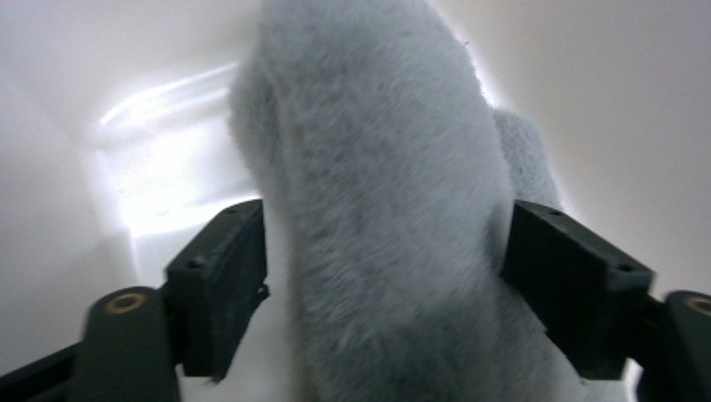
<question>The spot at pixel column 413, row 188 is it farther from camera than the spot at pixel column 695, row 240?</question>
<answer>No</answer>
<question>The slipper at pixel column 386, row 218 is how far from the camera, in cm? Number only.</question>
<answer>9</answer>
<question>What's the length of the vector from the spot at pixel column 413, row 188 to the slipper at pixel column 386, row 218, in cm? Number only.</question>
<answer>1</answer>
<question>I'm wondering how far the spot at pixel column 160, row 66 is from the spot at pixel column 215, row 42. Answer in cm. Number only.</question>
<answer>3</answer>
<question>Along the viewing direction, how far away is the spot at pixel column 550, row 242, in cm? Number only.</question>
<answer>8</answer>
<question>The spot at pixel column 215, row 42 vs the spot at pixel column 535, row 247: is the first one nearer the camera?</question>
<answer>No</answer>
